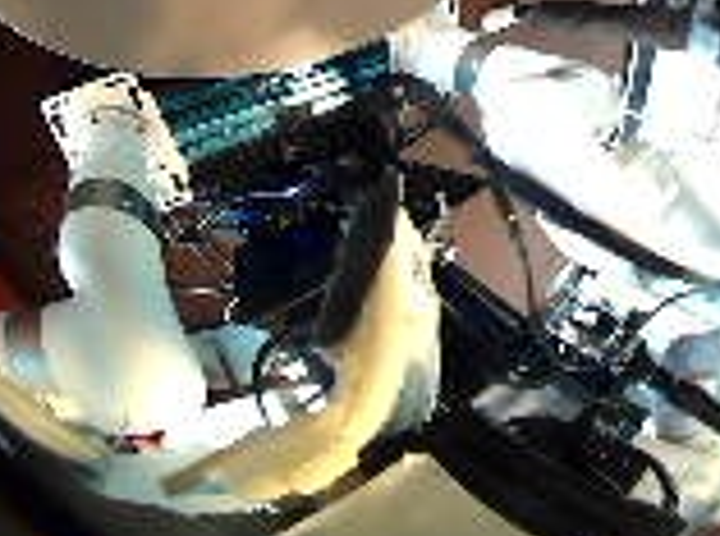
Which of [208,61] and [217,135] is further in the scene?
[217,135]

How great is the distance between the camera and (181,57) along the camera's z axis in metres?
0.29

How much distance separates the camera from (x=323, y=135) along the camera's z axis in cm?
49.0

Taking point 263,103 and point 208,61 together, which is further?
point 263,103

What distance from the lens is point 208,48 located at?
290 millimetres

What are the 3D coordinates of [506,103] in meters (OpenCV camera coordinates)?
(0.149, -0.158, 0.315)

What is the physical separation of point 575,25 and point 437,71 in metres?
1.23

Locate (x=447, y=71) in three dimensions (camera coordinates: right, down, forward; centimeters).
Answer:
(10.4, -23.8, 38.6)

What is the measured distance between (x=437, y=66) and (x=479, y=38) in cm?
7.0

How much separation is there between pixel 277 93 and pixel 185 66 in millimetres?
150

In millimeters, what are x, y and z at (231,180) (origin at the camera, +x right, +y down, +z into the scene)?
(-176, -100, 493)

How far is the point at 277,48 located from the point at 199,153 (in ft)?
0.62

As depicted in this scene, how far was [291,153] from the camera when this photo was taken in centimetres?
45.5

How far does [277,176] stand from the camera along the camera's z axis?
1.640ft

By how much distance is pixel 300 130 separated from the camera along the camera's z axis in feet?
1.54

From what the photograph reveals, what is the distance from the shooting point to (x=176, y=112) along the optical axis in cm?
39.2

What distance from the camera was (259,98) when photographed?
0.42m

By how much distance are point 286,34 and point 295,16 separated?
0.02 meters

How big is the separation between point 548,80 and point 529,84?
2.0cm

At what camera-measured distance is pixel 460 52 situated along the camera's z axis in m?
0.36
